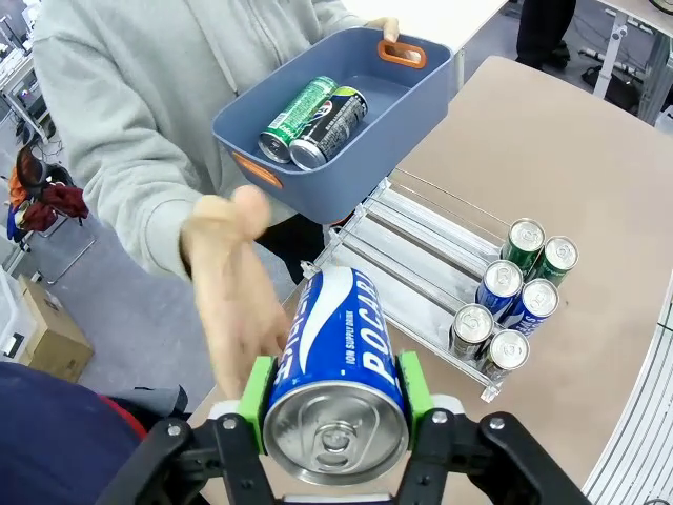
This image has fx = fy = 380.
> Between the surface at (120, 81) and the surface at (73, 330), how much farther out is the latter? Answer in m. Number only.
1.27
> How much farther away does the surface at (160, 302) sit than the surface at (577, 98)? Answer in m. Number only.
1.02
> Please give distance of the surface at (73, 330) from the surface at (120, 81). Answer in m. Number only.
1.83
> in the picture how much farther away the surface at (189, 396) is than the surface at (530, 325)
Answer in m. Number only.
1.05
> I'm checking: the surface at (185, 348) further than 0.99 m from the camera? Reply YES or NO.
YES.
